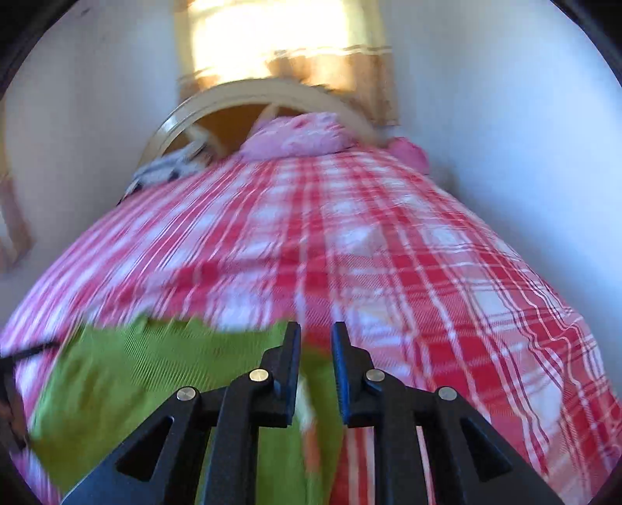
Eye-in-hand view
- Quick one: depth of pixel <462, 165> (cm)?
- 139.0 centimetres
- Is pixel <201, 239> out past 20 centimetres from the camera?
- yes
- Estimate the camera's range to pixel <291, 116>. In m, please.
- 1.306 metres
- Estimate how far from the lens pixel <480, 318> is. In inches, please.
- 9.0 inches
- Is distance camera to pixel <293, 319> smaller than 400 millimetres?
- yes
